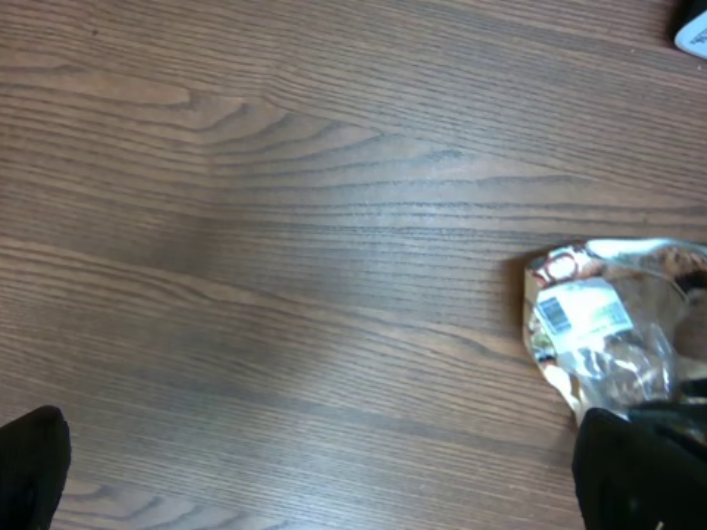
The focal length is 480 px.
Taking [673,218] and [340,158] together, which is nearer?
[340,158]

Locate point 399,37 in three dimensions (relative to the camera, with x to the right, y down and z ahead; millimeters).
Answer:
(30, -152, 323)

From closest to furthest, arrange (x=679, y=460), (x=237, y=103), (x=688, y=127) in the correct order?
(x=679, y=460), (x=237, y=103), (x=688, y=127)

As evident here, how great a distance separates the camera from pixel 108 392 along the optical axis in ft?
1.06

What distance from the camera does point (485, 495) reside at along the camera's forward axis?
355 millimetres

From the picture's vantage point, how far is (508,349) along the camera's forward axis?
0.35 metres

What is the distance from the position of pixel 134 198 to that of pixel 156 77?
8.2 centimetres

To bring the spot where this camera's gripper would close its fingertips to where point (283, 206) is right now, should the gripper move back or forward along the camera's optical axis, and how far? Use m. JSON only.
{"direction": "forward", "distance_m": 0.229}

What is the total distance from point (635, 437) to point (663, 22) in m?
0.36

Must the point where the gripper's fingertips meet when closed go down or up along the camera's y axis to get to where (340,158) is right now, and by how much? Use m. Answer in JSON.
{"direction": "up", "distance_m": 0.106}

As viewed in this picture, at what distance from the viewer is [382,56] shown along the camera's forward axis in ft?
1.06

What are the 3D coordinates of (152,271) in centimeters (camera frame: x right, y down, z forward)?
(-13.9, 0.5, 31.9)

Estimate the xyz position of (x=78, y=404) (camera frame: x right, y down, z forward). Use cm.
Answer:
(-19.4, 9.9, 32.1)

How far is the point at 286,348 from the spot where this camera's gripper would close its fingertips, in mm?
242

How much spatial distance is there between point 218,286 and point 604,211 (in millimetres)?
273

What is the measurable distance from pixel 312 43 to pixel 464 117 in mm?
113

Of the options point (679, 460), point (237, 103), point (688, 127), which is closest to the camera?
point (679, 460)

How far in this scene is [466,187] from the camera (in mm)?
335

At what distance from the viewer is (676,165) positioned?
0.35m

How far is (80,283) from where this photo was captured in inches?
12.39

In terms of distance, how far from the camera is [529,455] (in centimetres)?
35.5

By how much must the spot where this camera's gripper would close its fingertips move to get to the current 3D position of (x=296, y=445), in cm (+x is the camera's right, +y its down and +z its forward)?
(-3.2, 9.5, 24.4)

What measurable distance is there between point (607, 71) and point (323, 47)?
0.637 ft

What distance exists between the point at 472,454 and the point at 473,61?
275 mm

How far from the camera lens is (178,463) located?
0.33 meters

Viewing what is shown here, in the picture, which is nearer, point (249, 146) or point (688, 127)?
point (249, 146)

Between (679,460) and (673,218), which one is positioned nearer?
(679,460)
